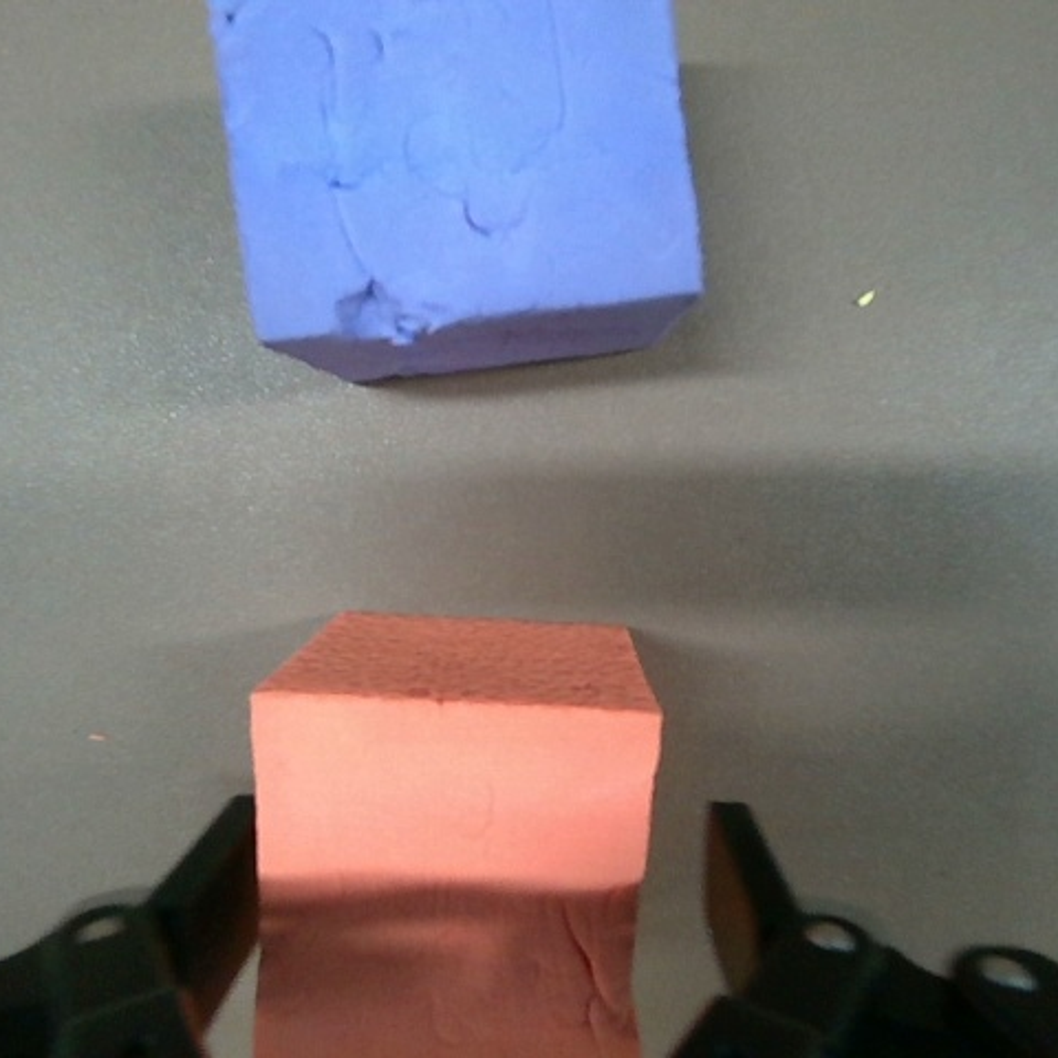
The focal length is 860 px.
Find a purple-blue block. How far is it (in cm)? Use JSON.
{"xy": [466, 192], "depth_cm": 11.4}
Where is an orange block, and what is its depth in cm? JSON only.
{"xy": [457, 770], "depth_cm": 12.0}
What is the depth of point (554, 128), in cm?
11.3
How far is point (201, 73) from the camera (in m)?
0.168
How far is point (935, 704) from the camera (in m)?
0.180
